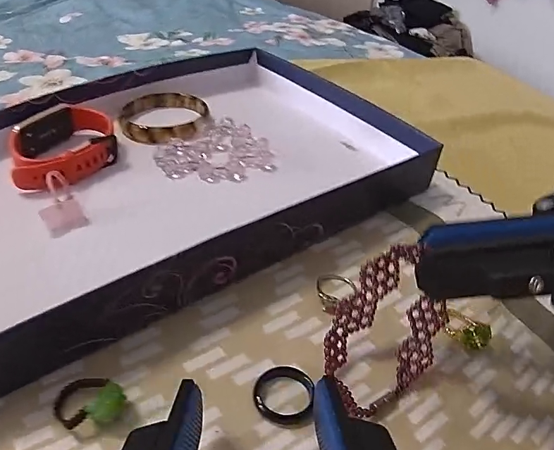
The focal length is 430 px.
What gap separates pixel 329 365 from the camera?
0.508 ft

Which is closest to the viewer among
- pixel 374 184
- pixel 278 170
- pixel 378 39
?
pixel 374 184

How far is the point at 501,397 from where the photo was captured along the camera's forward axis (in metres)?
0.151

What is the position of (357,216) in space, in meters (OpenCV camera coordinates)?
(0.041, -0.005, 0.220)

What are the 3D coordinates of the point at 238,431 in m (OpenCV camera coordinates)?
(-0.013, 0.069, 0.133)

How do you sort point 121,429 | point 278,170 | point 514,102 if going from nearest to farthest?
point 121,429
point 278,170
point 514,102

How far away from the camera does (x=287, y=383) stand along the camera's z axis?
0.491ft

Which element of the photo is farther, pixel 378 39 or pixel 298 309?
pixel 378 39

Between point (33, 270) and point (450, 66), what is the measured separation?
0.503 m

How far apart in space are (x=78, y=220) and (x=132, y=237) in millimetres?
32

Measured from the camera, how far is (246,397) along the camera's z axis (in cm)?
14.4

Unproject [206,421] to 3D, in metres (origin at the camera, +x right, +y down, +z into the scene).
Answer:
(-0.024, 0.066, 0.135)

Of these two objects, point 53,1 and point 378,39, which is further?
point 53,1

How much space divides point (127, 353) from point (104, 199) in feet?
0.322

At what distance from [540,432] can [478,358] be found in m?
0.044

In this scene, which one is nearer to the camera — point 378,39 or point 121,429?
point 121,429

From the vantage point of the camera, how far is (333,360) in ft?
0.508

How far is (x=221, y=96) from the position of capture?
1.093 ft

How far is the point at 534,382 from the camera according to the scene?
15.8 centimetres

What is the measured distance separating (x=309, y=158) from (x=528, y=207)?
0.510 ft

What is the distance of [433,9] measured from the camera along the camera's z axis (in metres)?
1.556

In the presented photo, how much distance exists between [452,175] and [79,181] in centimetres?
23.8

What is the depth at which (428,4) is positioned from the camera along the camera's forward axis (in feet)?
5.141
